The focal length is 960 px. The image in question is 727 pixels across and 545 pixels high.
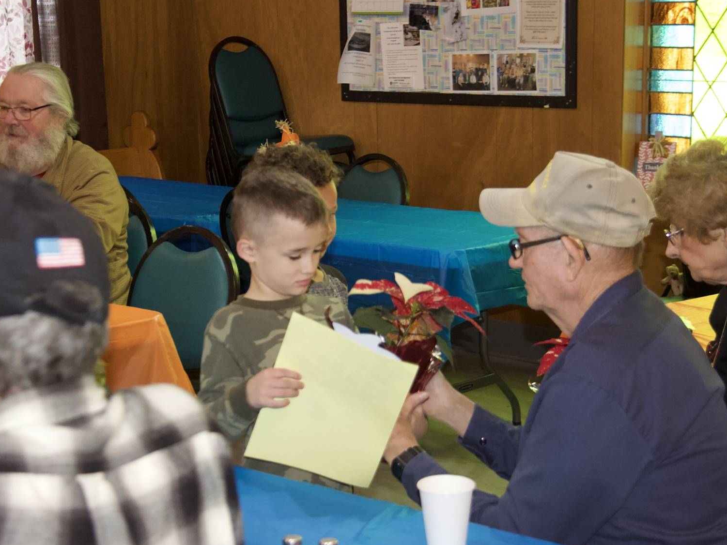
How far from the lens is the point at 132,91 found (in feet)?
21.2

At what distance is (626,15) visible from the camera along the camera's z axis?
14.9 ft

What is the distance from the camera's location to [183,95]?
649 cm

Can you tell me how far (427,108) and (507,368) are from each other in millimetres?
1538

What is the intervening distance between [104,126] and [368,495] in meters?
3.83

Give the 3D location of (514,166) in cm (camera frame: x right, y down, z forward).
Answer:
(80, -56, 511)

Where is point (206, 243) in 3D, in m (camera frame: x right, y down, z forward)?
(-0.68, -0.13, 4.20)

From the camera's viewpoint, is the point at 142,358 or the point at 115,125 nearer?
the point at 142,358

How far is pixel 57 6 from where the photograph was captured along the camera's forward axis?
586 cm

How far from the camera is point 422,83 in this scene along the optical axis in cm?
537

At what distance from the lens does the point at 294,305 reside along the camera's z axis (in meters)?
1.94

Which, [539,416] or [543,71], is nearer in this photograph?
[539,416]

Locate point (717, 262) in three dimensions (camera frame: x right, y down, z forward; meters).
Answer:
(0.83, -0.02, 2.26)

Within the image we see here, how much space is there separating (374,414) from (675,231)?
112 cm

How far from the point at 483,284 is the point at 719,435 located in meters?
2.36

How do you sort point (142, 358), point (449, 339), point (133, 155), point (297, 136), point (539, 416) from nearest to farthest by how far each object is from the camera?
point (539, 416), point (142, 358), point (449, 339), point (297, 136), point (133, 155)

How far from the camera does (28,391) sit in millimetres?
805

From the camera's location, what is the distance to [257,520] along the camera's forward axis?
1540 mm

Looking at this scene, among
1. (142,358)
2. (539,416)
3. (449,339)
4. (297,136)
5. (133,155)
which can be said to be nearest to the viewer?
(539,416)

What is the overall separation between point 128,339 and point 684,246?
149cm

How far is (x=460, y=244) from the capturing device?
3.81 metres

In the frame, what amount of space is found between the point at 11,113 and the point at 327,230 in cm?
189

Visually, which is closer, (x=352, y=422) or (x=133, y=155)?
(x=352, y=422)
